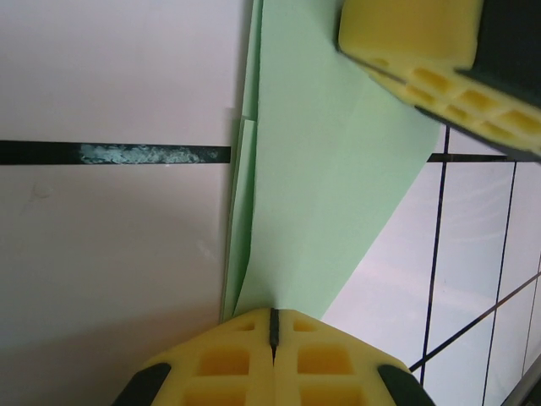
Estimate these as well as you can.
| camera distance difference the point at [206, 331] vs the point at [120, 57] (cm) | 2.1 |
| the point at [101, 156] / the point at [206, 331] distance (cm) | 4.9 |
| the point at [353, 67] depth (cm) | 10.3 |
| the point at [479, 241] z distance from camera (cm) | 19.1 |
